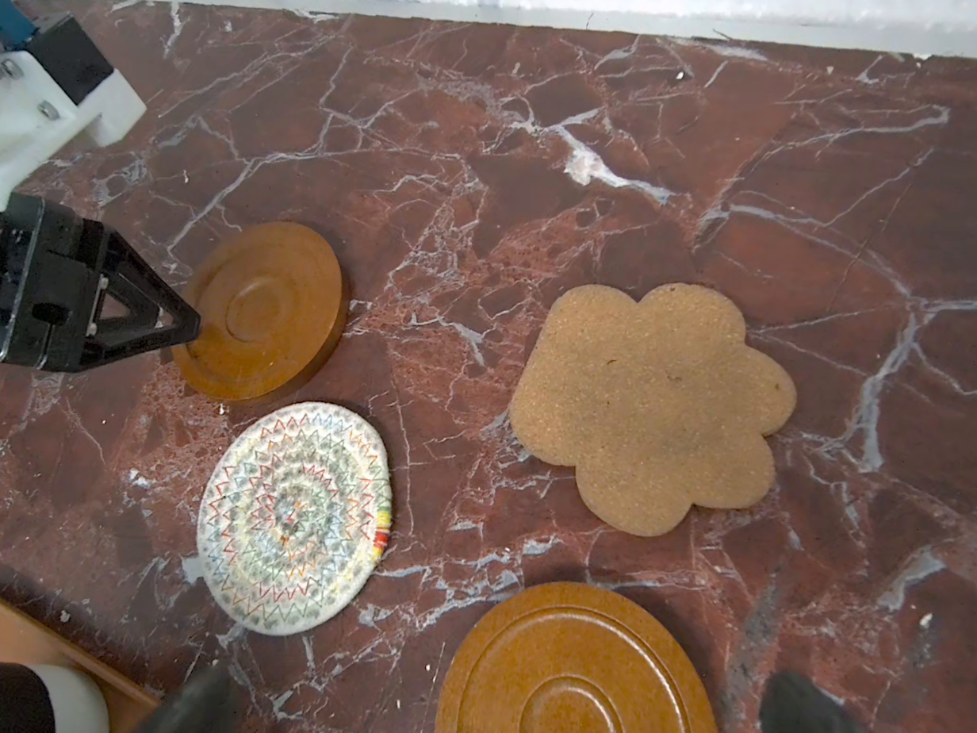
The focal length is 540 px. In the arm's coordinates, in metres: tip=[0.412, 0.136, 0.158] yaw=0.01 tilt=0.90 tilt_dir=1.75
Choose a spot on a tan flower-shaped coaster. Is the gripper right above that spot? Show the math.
Tan flower-shaped coaster: pixel (649, 401)
Spot straight below the gripper: (557, 661)
Offset right in the picture ≈ 0.049 m
Offset up in the picture ≈ 0.103 m
Picture right, in the arm's axes = (cos(yaw), sin(yaw)) = (cos(0.01), sin(0.01)) = (1.000, 0.010)
Picture up, in the arm's axes = (-sin(yaw), cos(yaw)) = (-0.010, 1.000)
Move = offset right × picture right + offset up × picture up = 0.049 × (1.000, 0.010) + 0.103 × (-0.010, 1.000) = (0.048, 0.103) m
New position = tip + move = (0.412, 0.136) + (0.048, 0.103) = (0.460, 0.239) m
Length of the move = √(0.048² + 0.103²) = 0.114 m
Lined up (within 0.02 m)? 0.114 ≥ 0.02, so no
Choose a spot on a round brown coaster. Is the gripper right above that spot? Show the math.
Round brown coaster: pixel (576, 725)
Spot straight below the gripper: (557, 661)
Offset right in the picture ≈ 0.006 m
Offset up in the picture ≈ -0.022 m
Picture right, in the arm's axes = (cos(yaw), sin(yaw)) = (cos(0.01), sin(0.01)) = (1.000, 0.010)
Picture up, in the arm's axes = (-sin(yaw), cos(yaw)) = (-0.010, 1.000)
Move = offset right × picture right + offset up × picture up = 0.006 × (1.000, 0.010) + (-0.022) × (-0.010, 1.000) = (0.006, -0.022) m
New position = tip + move = (0.412, 0.136) + (0.006, -0.022) = (0.418, 0.114) m
Length of the move = √(0.006² + (-0.022)²) = 0.023 m
Lined up (within 0.02 m)? 0.023 ≥ 0.02, so no
